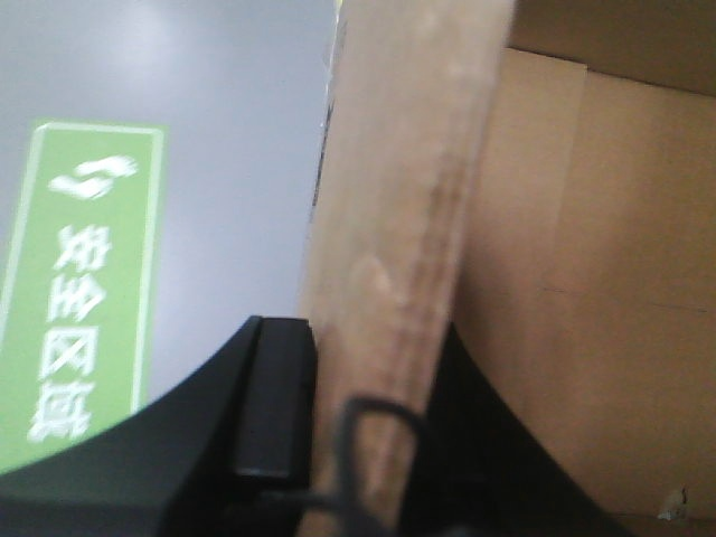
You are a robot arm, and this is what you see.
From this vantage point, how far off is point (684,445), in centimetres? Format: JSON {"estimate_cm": 35.0}
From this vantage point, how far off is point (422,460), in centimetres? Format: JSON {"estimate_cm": 7.3}
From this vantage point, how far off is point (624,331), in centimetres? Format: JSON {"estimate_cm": 34.1}
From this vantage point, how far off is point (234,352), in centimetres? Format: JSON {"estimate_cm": 9.8}
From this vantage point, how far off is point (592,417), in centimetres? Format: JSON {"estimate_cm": 33.7}
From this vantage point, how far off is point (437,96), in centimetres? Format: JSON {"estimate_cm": 6.6}
